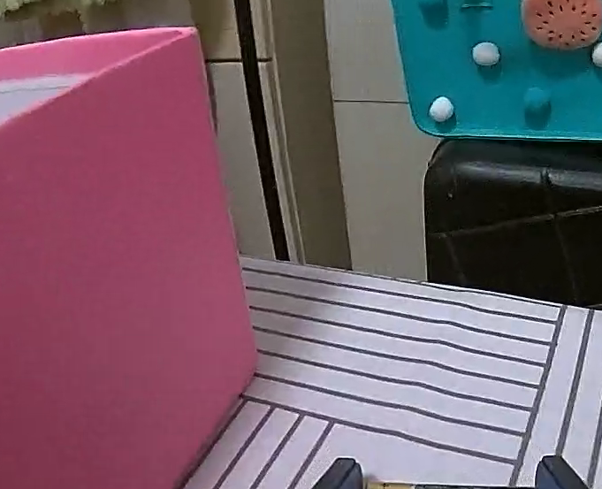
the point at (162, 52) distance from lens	0.153 m
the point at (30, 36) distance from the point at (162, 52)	1.173 m
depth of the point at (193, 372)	0.183 m
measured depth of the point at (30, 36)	1.151 m
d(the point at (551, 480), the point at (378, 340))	0.112 m
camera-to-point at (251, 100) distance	0.768 m
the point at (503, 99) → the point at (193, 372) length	0.580 m
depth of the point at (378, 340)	0.223 m
